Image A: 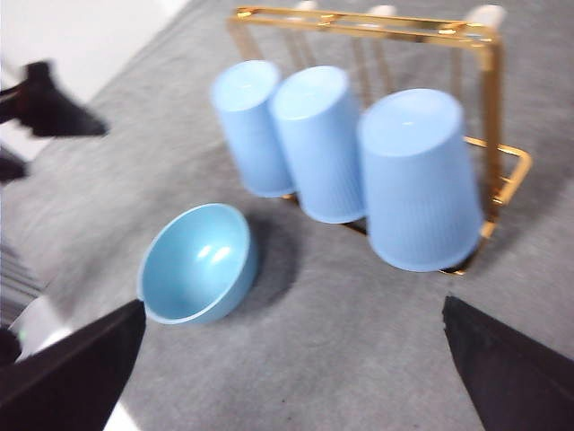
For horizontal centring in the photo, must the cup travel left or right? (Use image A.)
left
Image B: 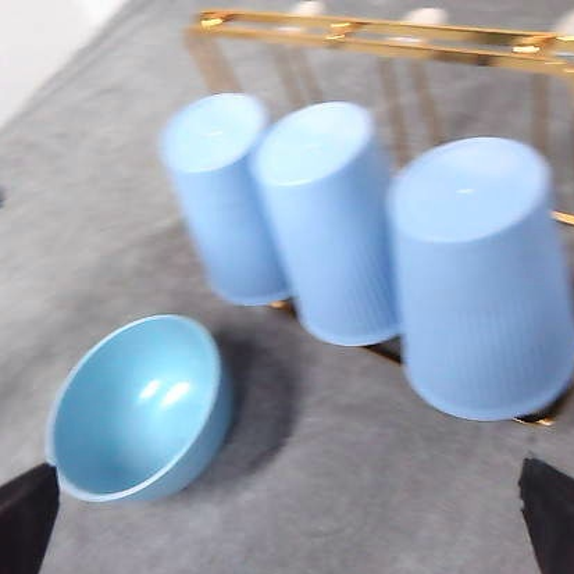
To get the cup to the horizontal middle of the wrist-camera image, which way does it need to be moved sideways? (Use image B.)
left
